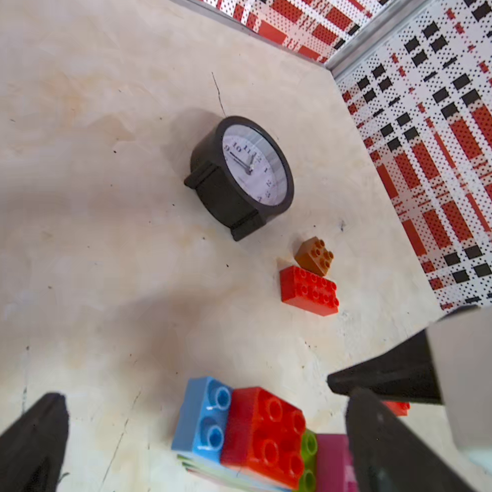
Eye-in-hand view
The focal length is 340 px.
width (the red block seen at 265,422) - 3.8 cm
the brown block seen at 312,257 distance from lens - 36.4 cm
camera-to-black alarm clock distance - 33.1 cm
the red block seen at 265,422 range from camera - 16.0 cm
